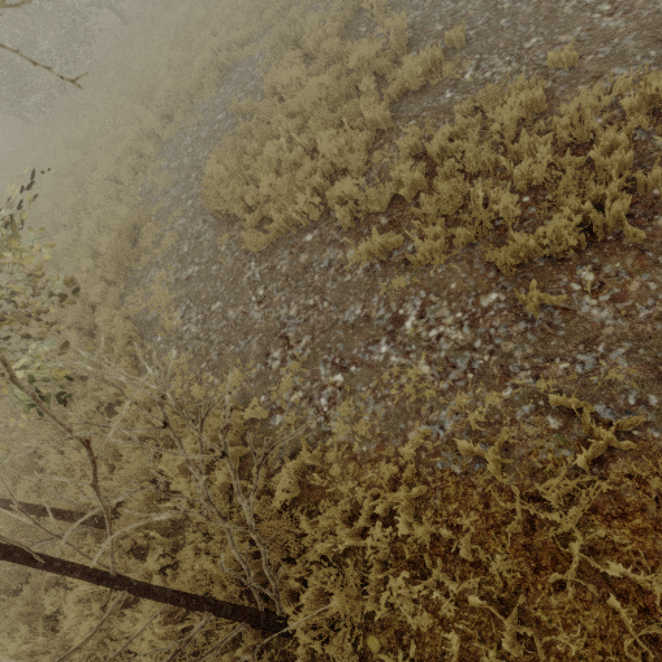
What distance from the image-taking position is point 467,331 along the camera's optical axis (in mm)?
5106

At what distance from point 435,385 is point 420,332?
79cm

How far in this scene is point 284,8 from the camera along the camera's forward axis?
1355 centimetres

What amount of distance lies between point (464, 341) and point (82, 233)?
12.0 meters

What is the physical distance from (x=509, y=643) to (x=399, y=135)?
7475 millimetres

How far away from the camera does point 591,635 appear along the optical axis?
3253 mm

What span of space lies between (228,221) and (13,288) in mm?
4450

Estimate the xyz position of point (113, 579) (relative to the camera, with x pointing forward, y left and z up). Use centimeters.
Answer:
(323, 171, -196)

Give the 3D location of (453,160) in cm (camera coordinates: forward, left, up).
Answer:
(631, -183, 254)

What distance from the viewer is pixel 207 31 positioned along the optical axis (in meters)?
15.1

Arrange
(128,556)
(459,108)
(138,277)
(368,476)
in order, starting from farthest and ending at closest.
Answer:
1. (138,277)
2. (459,108)
3. (128,556)
4. (368,476)

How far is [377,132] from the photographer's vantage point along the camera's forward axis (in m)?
8.05

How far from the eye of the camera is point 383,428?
16.5 feet

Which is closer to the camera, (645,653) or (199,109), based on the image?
(645,653)

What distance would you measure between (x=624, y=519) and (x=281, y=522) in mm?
3363

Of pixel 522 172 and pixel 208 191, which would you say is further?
pixel 208 191

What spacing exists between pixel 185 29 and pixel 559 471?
1977 cm

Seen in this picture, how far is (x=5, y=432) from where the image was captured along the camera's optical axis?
9129 mm

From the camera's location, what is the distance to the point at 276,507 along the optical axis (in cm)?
473

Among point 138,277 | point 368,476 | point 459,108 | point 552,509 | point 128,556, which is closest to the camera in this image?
point 552,509

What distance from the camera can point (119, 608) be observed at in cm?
547

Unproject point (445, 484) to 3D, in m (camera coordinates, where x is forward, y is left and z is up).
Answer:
(4.36, -1.22, -1.64)
